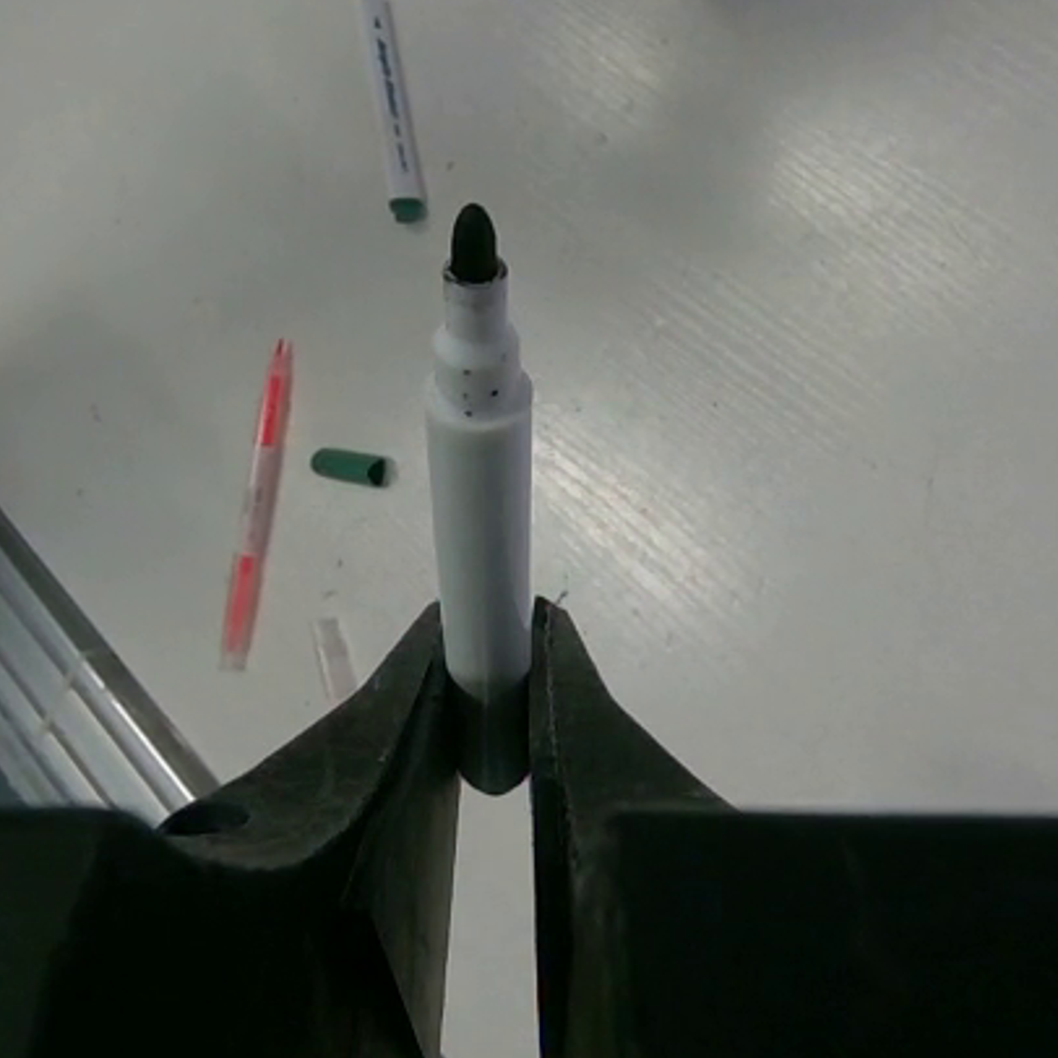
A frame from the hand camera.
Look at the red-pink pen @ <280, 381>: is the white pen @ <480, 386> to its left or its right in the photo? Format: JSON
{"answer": "right"}
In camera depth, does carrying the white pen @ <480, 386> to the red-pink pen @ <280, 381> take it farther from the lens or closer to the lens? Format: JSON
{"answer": "farther"}
